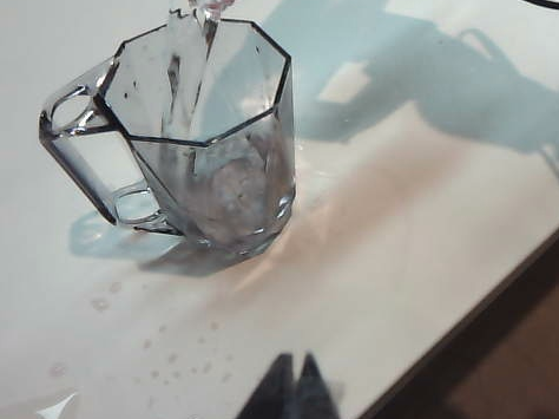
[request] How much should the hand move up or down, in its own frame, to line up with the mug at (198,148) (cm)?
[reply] down 2.1 cm
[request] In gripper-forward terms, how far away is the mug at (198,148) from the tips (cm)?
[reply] approximately 12.6 cm
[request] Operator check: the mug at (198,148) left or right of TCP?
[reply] left
